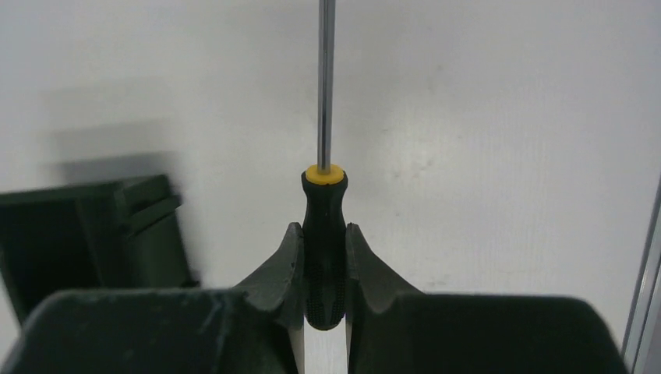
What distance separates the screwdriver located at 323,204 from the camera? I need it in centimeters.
12.6 centimetres
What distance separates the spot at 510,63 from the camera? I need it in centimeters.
26.0 centimetres
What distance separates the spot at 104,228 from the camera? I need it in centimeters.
24.6 centimetres
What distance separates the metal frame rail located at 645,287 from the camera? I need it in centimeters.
30.1 centimetres
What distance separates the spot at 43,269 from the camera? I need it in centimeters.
28.2 centimetres
